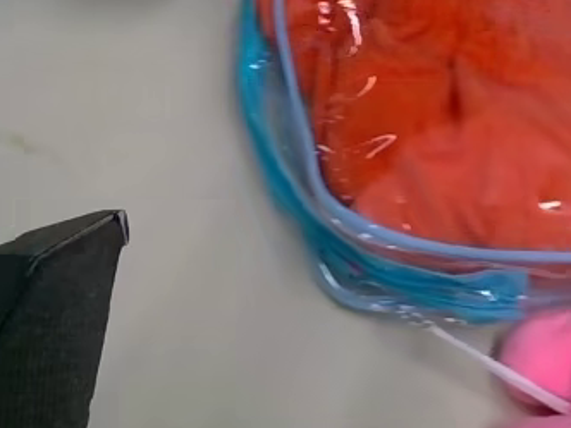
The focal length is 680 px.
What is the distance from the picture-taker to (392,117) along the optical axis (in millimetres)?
248

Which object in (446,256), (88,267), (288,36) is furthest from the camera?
(288,36)

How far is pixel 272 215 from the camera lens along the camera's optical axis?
0.818ft

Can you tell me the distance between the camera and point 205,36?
1.039 ft

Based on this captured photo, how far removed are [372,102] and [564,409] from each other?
0.125 metres

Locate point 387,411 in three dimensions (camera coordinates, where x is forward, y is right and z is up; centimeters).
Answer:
(20.4, 3.1, -5.9)

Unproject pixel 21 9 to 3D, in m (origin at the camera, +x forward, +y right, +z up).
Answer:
(0.330, -0.127, 0.099)

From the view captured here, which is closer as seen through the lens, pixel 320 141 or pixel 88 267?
pixel 88 267

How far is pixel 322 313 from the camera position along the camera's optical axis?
0.225 metres

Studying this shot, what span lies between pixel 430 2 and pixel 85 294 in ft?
0.796

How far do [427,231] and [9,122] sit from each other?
0.177 m

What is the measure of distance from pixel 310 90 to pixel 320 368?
110 mm

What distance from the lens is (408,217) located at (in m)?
0.220

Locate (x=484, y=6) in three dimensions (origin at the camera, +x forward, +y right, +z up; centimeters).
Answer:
(29.0, 8.8, 9.2)

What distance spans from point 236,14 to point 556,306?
0.664ft

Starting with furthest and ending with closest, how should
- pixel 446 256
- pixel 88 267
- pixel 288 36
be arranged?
pixel 288 36 → pixel 446 256 → pixel 88 267

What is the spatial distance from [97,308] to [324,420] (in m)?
0.125

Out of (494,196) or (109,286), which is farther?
(494,196)

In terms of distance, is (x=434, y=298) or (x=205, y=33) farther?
(x=205, y=33)

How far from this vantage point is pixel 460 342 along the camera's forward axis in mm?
220

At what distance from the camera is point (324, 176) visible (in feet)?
0.778

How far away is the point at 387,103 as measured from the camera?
253 mm

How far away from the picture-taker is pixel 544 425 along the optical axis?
190 millimetres
